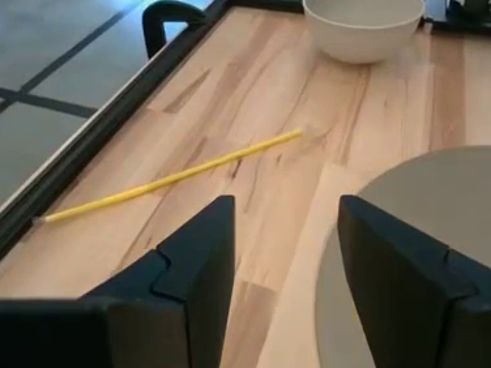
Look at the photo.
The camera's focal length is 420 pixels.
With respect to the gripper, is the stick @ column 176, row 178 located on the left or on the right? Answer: left
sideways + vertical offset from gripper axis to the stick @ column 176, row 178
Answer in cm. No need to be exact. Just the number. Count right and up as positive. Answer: (-8, -12)
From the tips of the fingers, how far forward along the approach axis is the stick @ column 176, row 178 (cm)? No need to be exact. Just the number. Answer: 28
